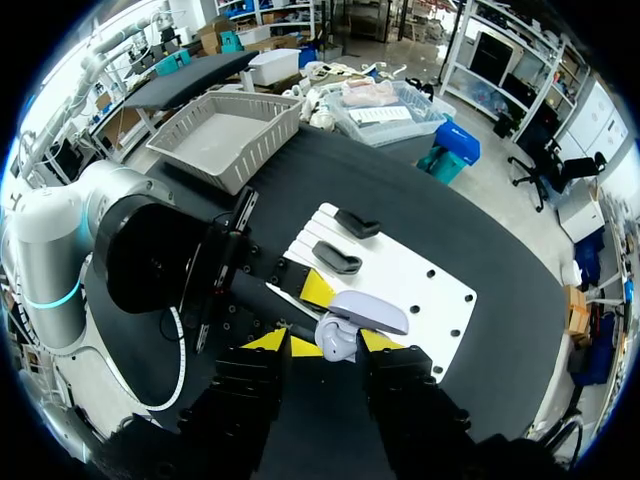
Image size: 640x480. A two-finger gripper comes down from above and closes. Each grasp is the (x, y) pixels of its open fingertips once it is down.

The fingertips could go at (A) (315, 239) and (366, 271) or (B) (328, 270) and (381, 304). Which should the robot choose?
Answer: A

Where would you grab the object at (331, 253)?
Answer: [[309, 251], [361, 274]]

